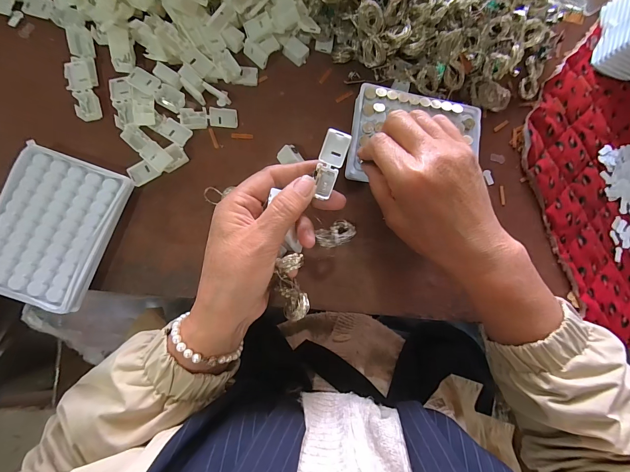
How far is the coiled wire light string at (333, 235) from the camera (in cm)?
29.8
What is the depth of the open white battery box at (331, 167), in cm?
24.2
